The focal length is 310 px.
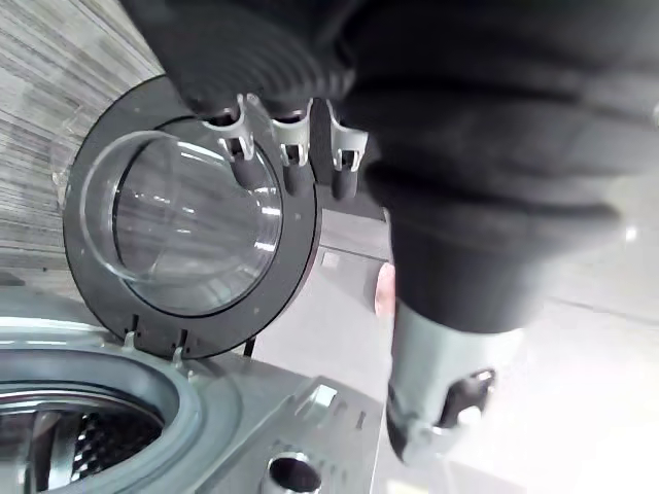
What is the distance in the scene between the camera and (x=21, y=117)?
58.9 centimetres

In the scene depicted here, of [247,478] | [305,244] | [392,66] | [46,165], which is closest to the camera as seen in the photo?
[392,66]

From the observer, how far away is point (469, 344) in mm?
66

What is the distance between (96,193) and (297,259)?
1.038ft

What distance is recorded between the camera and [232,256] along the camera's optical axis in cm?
42.2

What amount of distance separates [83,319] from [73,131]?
0.47m

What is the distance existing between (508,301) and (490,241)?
0.047 ft

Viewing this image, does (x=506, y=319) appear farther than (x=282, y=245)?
No

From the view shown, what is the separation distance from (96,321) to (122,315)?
57 mm

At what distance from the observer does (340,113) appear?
0.07 meters

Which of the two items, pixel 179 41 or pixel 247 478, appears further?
pixel 247 478

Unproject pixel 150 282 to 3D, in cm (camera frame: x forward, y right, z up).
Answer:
(45.1, -26.8, -3.6)

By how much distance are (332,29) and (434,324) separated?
0.191 feet

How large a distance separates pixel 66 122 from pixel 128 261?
450 mm

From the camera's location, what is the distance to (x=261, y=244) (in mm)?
410

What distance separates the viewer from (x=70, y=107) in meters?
0.67

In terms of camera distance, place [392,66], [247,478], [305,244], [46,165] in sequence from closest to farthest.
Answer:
[392,66] < [247,478] < [305,244] < [46,165]

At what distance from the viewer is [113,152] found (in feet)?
1.44

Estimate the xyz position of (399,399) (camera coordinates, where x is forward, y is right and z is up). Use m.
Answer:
(0.083, 0.016, -0.038)

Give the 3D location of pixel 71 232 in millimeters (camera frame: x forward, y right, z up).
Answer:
(462, -391, 38)

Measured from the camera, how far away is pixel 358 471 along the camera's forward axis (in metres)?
0.32

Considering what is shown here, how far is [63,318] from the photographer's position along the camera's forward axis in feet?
1.56

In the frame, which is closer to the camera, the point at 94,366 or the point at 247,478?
the point at 247,478
